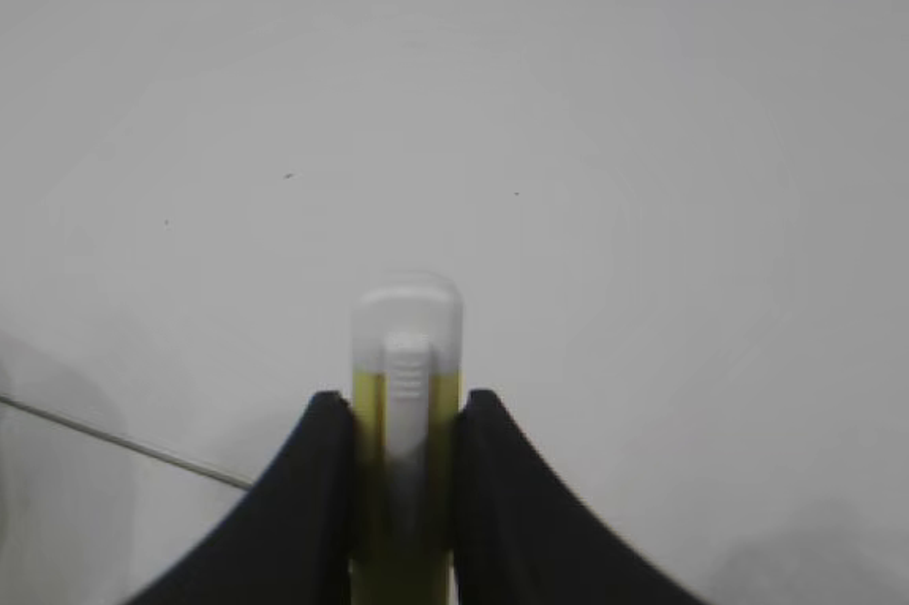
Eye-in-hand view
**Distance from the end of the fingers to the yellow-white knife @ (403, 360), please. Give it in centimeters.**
Estimated at 1.5 cm.

